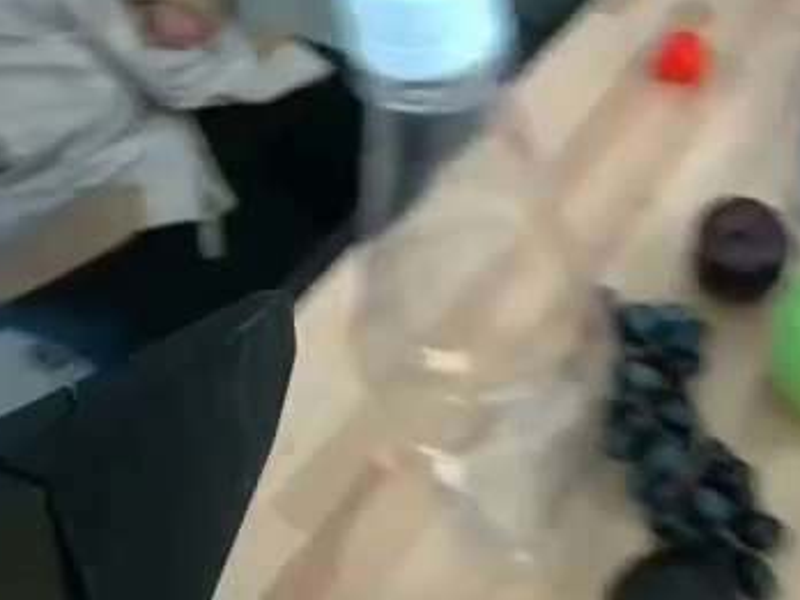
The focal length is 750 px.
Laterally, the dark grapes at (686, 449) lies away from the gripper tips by 2.6 in right.
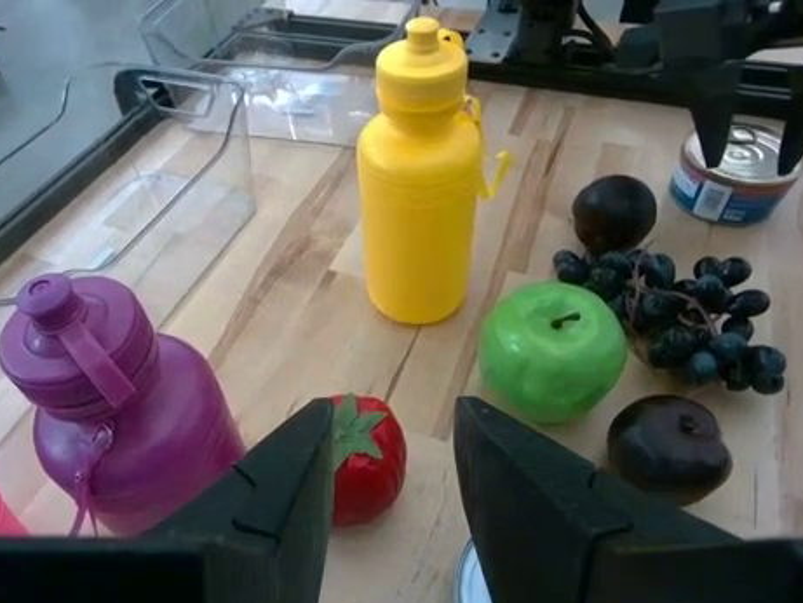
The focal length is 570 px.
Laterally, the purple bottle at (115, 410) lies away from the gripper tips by 3.4 in left.
